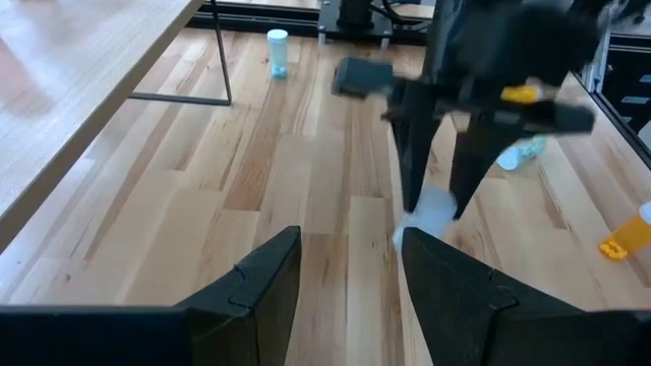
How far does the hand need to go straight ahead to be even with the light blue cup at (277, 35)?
About 38.8 centimetres.
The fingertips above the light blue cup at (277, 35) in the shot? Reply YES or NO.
NO.
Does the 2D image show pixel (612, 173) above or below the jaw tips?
Above.
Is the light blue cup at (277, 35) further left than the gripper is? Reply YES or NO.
YES
